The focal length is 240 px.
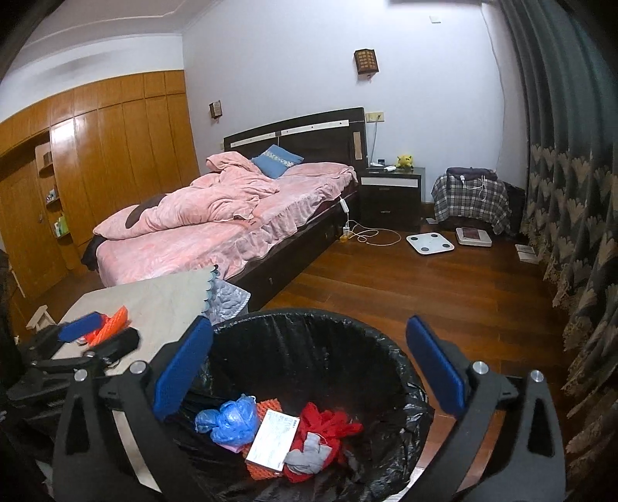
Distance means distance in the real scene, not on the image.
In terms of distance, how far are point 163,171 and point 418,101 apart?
339.8cm

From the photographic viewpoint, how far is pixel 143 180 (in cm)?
264.9

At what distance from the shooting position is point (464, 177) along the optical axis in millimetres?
1420

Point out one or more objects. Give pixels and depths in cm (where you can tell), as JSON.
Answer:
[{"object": "grey sock", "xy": [307, 460]}, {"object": "blue plastic bag", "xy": [232, 419], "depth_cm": 28.6}, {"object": "small white carton", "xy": [273, 436], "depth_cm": 27.8}, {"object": "black-lined trash bin", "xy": [390, 370], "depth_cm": 24.9}]

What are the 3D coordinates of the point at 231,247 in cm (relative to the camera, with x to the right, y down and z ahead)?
(-35.4, -2.6, 102.0)

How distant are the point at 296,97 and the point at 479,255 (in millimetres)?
2226

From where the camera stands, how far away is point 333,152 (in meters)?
2.097

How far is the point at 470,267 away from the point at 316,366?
4.246ft

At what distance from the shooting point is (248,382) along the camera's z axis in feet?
1.176

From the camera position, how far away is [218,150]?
3.024m

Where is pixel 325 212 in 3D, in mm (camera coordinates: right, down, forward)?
(104, -285, 1615)

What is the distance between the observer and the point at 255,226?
113.1 centimetres

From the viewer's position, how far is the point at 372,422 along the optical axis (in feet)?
0.678

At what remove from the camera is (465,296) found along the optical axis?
1.014 m

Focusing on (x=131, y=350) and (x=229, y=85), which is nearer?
(x=131, y=350)

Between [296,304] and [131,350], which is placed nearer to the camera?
[131,350]

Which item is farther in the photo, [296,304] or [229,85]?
[229,85]

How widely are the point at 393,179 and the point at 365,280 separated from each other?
0.841m
